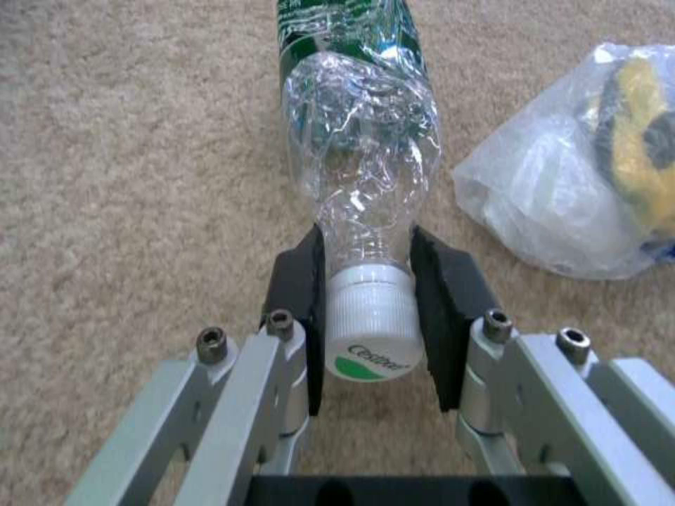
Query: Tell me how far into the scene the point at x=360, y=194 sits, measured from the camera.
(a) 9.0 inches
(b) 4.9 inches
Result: b
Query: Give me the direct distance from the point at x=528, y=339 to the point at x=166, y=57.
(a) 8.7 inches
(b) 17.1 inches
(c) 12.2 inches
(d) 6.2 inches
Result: a
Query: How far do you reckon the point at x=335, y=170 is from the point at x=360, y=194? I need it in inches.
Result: 0.4 inches
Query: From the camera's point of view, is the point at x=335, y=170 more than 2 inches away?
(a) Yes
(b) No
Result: a
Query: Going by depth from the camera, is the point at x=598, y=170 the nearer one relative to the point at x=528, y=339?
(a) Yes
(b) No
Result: b
